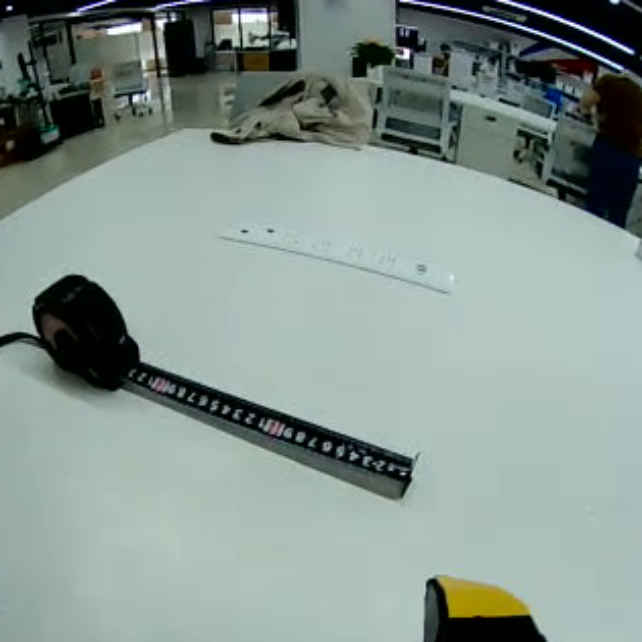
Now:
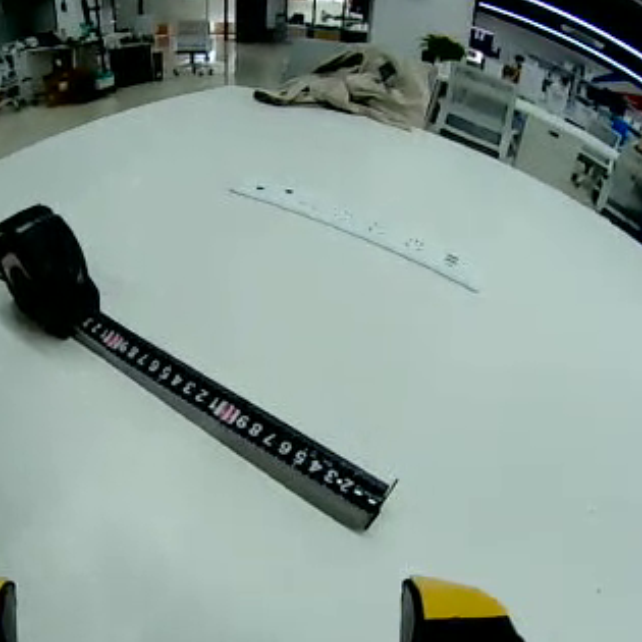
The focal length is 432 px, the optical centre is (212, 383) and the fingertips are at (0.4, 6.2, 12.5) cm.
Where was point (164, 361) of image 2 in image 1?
[211, 396]
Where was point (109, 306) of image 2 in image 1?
[144, 356]
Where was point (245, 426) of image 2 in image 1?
[291, 436]
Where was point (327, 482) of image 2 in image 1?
[365, 466]
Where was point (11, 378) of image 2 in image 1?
[71, 430]
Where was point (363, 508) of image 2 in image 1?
[398, 480]
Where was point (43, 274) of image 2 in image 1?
[88, 335]
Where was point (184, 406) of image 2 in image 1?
[236, 429]
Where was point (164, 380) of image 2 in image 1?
[214, 411]
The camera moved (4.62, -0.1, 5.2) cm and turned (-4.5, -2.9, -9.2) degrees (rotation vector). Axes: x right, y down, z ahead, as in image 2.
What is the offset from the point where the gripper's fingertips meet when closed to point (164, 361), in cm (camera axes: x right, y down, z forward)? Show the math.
Same point in image 1: (211, 396)
Lens distortion: small
With the camera's turn undone = (211, 396) rotated by (4.5, 2.9, 9.2) degrees = (233, 364)
Shift in x = 233 − 164 = 69 px
Pixels from centre = 233 − 212 = 21 px
Depth = (focal length × move right − pixels from centre × move ahead) ÷ shift = (432 × 4.62 − 21 × 5.2) ÷ 69 = (1995.84 − 109.2) ÷ 69 = 1886.64 ÷ 69 = 27.3 cm
Right of the camera = (x − centre x) × depth ÷ focal length = (164 − 212) × 27.3 ÷ 432 = -3.0 cm
Down from the camera = (y − centre y) × depth ÷ focal length = (361 − 383) × 27.3 ÷ 432 = -1.4 cm
From the fingertips = (right, down, depth) − fingertips = (-3.0, -1.4, 27.3) − (0.4, 6.2, 12.5) = (-3.4, -7.6, 14.8) cm
If I closed now, would that point be between the fingertips? no
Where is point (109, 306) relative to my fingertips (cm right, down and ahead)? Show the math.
Same point in image 1: (144, 356)
Lens distortion: small
With the camera's turn undone = (144, 356) rotated by (4.5, 2.9, 9.2) degrees = (174, 313)
Shift in x = 174 − 109 = 65 px
Pixels from centre = 174 − 212 = -38 px
Depth = (focal length × move right − pixels from centre × move ahead) ÷ shift = (432 × 4.62 − (-38) × 5.2) ÷ 65 = (1995.84 − (-197.6)) ÷ 65 = 2193.44 ÷ 65 = 33.7 cm
Right of the camera ≈ -8.3 cm
Down from the camera ≈ -6.2 cm
From the fingertips = (right, down, depth) − fingertips = (-8.3, -6.2, 33.7) − (0.4, 6.2, 12.5) = (-8.7, -12.4, 21.2) cm
If I closed now, would that point be between the fingertips? no
